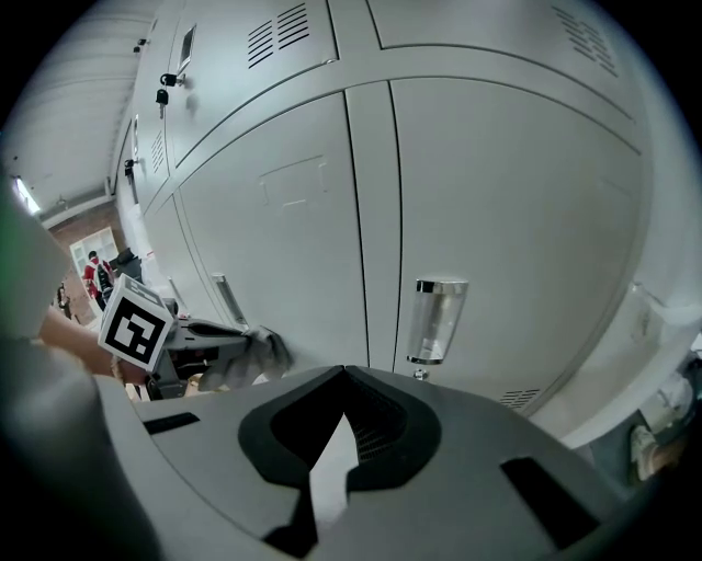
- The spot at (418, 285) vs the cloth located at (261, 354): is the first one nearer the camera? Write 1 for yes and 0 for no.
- 1
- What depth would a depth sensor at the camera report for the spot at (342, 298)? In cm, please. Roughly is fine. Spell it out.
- sixteen centimetres
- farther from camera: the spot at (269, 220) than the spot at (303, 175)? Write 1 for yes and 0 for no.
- 1
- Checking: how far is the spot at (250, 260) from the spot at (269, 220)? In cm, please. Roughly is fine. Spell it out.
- six centimetres
